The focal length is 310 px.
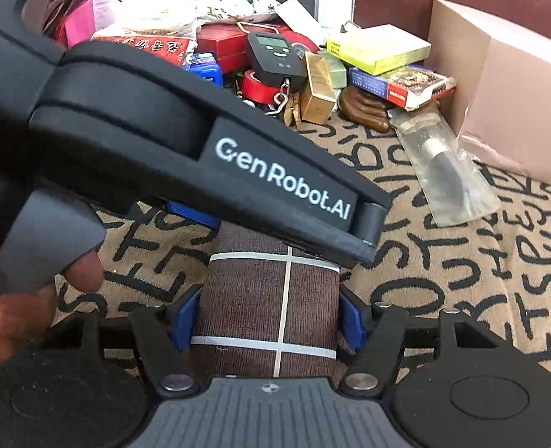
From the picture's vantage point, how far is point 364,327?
0.315ft

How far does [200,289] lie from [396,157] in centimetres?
20.5

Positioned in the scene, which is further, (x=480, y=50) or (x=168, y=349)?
(x=480, y=50)

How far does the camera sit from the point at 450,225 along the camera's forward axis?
0.649ft

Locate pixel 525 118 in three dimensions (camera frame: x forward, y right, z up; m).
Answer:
(0.197, 0.219, 0.091)

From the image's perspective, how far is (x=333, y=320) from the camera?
117mm

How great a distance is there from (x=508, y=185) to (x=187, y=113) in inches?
11.46

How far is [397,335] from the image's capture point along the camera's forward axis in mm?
78

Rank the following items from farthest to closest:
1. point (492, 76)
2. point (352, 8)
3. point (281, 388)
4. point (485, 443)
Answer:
1. point (352, 8)
2. point (492, 76)
3. point (281, 388)
4. point (485, 443)

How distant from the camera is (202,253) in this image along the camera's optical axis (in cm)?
18.6

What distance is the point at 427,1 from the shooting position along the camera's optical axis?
34.5 centimetres

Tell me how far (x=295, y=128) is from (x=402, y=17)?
305 mm

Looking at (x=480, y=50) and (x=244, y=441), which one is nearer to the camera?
(x=244, y=441)

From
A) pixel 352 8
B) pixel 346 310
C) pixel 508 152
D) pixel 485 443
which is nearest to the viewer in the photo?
pixel 485 443

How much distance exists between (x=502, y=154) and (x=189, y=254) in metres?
0.283

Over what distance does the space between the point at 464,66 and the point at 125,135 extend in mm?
303

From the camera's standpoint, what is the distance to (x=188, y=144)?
54mm

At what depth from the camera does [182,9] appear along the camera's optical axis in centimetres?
36.1

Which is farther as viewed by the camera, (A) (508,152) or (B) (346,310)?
(A) (508,152)

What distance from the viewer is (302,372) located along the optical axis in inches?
4.01

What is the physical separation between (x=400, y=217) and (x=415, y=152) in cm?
8.0

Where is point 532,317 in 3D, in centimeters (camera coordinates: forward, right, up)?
(14.1, 16.1, -5.9)

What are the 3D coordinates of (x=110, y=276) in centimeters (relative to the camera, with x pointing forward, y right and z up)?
(17.0, -10.0, -3.2)
